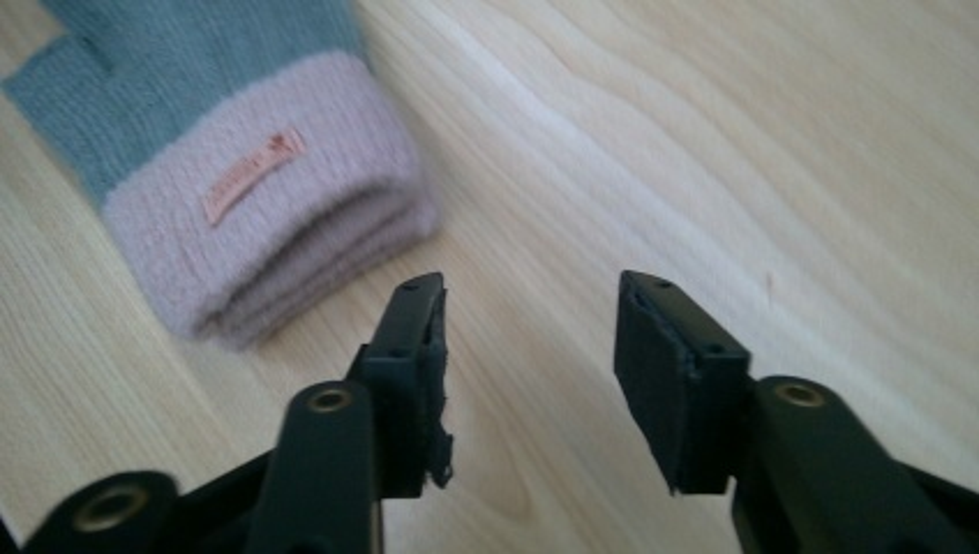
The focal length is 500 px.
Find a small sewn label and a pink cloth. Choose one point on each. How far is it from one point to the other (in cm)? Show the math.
Small sewn label: at (282, 146), depth ≈ 13.1 cm
Pink cloth: at (335, 206), depth ≈ 13.5 cm
Gap across the image ≈ 2.0 cm
Depth gap = 13.5 - 13.1 = 0.4 cm
Total distance = sqrt(gap across the image^2 + depth gap^2) = sqrt(2.0^2 + 0.4^2) = 2.0 cm
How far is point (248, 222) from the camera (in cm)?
12.6
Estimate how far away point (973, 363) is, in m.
0.15
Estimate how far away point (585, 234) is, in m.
0.16
